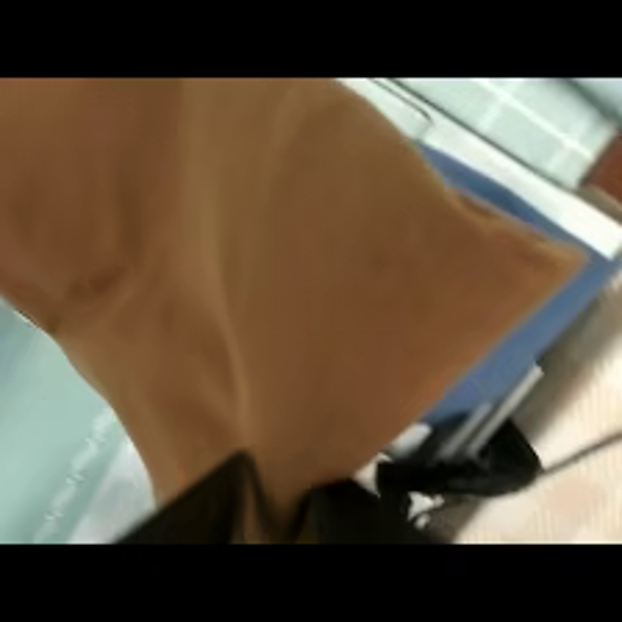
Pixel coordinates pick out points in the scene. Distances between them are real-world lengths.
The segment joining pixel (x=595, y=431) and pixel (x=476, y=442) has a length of 4 in.
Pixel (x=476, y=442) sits 19 in from the camera.
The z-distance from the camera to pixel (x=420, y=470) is 19 in.
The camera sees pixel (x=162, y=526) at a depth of 5 in.
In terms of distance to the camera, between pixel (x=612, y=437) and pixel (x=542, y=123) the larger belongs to pixel (x=612, y=437).
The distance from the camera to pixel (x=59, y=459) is 18 in.
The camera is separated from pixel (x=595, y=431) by 19 in.
